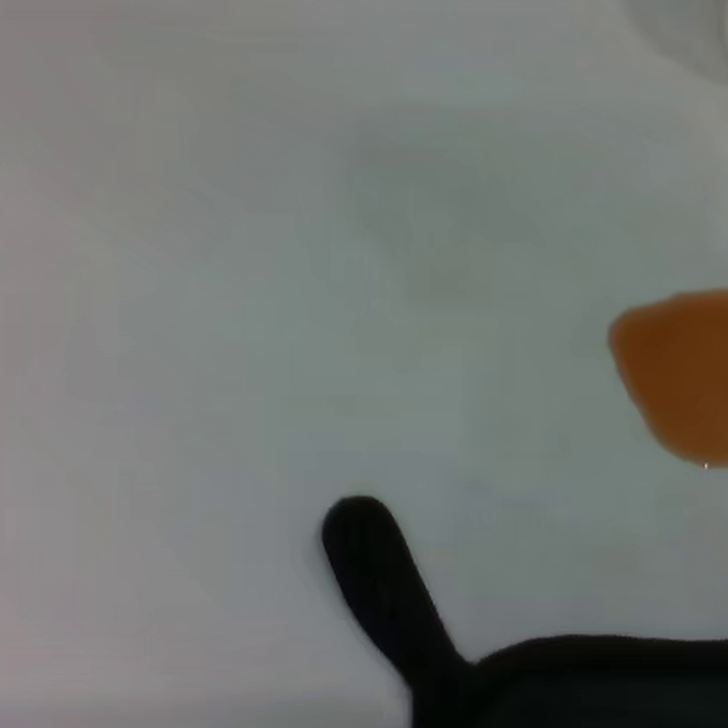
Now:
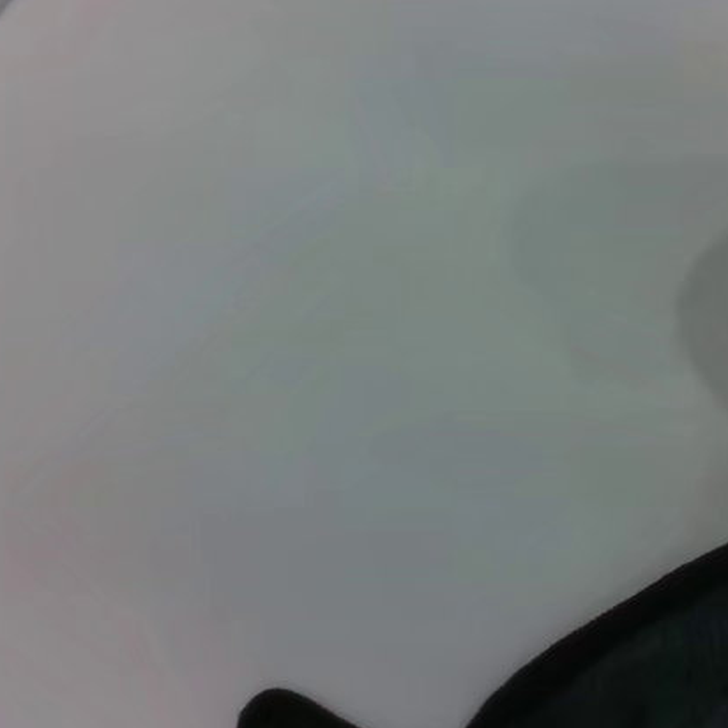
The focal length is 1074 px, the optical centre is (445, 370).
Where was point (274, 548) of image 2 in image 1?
[263, 54]
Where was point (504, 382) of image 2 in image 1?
out of view
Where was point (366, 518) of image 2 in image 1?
[343, 50]
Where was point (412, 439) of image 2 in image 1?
[389, 4]
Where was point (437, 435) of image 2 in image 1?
[410, 6]
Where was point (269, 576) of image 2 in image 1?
[256, 72]
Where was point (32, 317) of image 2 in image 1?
out of view
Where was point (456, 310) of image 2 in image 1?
out of view
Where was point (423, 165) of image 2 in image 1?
out of view
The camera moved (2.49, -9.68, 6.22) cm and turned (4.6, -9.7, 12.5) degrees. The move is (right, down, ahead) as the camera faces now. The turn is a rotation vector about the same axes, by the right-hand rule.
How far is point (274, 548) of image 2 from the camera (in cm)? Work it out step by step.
Match in image 1: (263, 54)
Lens distortion: small
Corrected for the turn = (263, 54) rotated by (-4.6, 9.7, -12.5) degrees = (395, 176)
Parallax in y = 176 − 548 = -372 px
Pixels from centre = 176 − 370 = -194 px
Depth = (focal length × move down − pixels from centre × move ahead) ÷ parallax = (1074 × (-9.68) − (-194) × 6.22) ÷ (-372) = (-10396.32 − (-1206.68)) ÷ (-372) = -9189.64 ÷ (-372) = 24.7 cm
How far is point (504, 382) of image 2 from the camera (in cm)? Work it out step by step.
Match in image 1: out of view, so can't triangulate
Depth ≈ 26.2 cm
